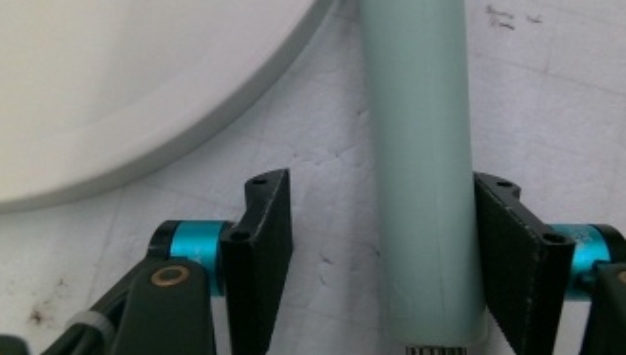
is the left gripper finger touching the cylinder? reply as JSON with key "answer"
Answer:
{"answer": "no"}
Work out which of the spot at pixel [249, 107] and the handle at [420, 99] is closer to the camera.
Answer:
The handle at [420, 99]
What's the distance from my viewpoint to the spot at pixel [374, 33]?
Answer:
97mm
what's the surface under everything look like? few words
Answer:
White with dark marks
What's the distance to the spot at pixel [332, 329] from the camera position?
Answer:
108mm
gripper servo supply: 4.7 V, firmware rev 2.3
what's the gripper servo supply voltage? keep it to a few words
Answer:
4.7 V
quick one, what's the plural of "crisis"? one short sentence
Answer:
The plural of "crisis" is "crises".
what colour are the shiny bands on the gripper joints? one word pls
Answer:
Blue
